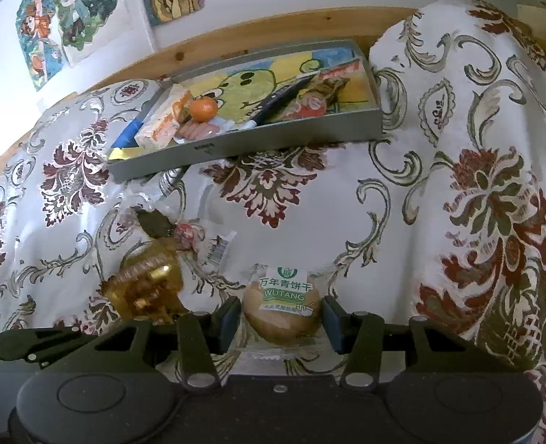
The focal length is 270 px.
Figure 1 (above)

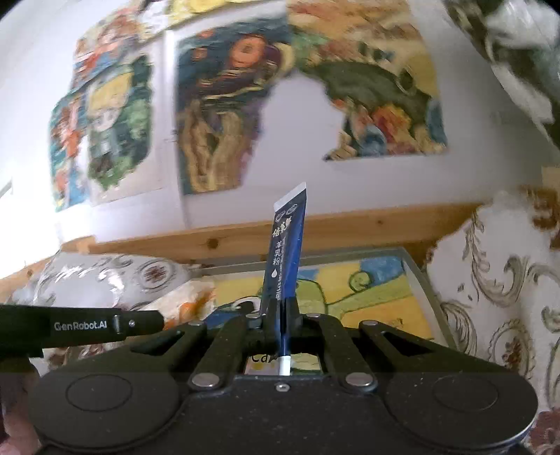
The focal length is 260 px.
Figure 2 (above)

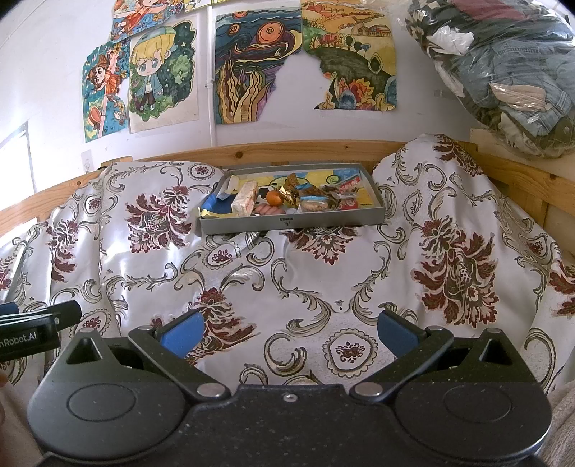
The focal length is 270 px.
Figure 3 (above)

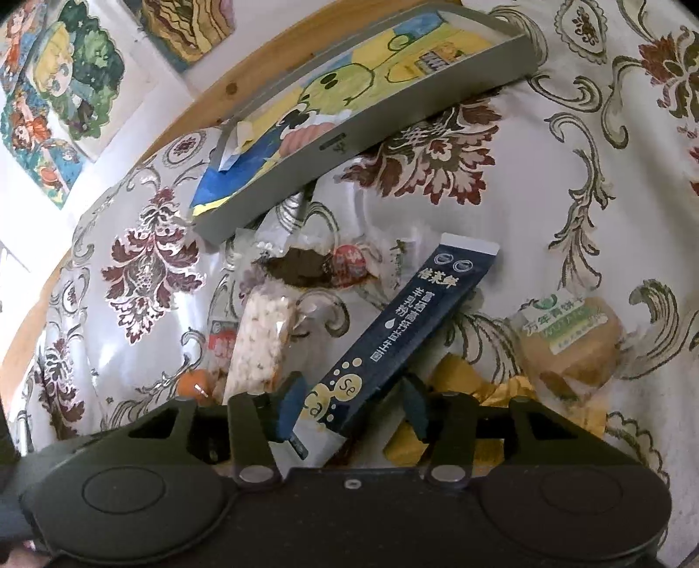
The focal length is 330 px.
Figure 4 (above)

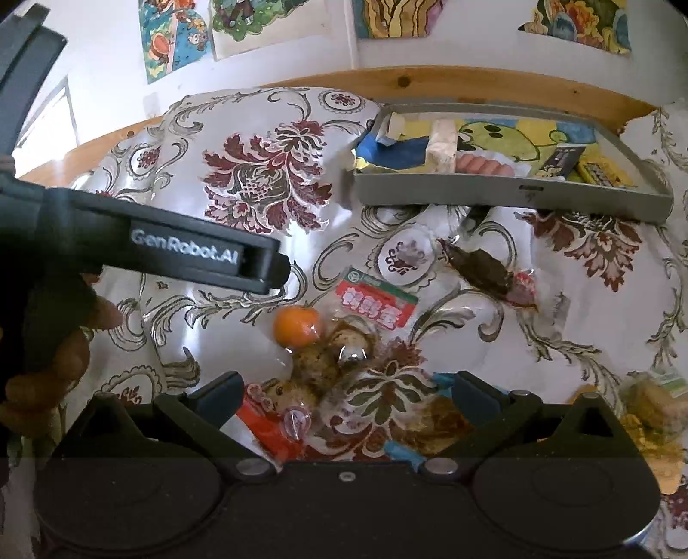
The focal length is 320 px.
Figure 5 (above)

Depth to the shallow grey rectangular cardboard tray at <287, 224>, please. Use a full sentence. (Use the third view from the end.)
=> The shallow grey rectangular cardboard tray at <287, 224> appears at a camera distance of 49.0 cm.
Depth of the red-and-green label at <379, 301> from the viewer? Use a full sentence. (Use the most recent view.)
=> The distance from the camera to the red-and-green label at <379, 301> is 23.9 cm.
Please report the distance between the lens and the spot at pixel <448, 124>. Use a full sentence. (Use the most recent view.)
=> The spot at pixel <448, 124> appears at a camera distance of 32.1 cm.
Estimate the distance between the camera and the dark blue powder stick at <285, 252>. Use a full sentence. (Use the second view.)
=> The dark blue powder stick at <285, 252> has a depth from the camera of 16.3 cm.
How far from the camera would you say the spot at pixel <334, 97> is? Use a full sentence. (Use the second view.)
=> From the lens, the spot at pixel <334, 97> is about 41.5 cm away.
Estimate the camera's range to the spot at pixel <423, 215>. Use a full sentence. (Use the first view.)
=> From the lens, the spot at pixel <423, 215> is about 17.3 cm away.
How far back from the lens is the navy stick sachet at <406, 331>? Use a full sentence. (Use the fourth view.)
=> From where the picture was taken, the navy stick sachet at <406, 331> is about 15.4 cm away.
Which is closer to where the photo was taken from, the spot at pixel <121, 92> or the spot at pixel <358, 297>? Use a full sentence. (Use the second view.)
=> Between the spot at pixel <121, 92> and the spot at pixel <358, 297>, the one more in the foreground is the spot at pixel <358, 297>.
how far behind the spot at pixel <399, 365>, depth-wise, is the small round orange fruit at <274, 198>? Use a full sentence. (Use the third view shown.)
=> The extra depth of the small round orange fruit at <274, 198> over the spot at pixel <399, 365> is 46.4 cm.
